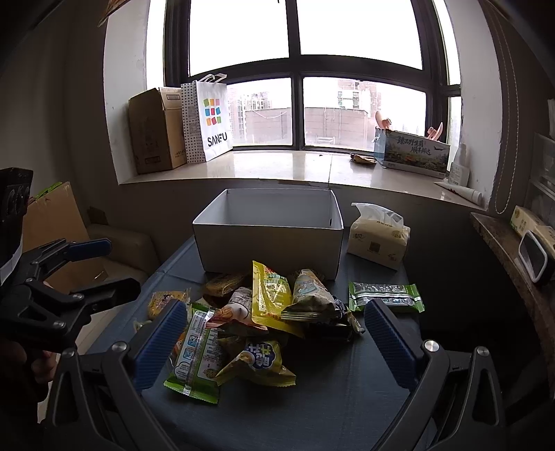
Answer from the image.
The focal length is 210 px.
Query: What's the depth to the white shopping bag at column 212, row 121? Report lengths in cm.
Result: 90cm
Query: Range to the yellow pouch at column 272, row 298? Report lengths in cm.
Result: 29cm
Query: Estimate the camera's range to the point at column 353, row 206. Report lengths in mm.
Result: 568mm
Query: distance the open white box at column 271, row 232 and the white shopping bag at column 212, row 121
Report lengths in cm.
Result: 82cm
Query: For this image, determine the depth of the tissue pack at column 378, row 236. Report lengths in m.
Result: 0.42m
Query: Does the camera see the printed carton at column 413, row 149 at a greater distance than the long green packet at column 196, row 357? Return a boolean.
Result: true
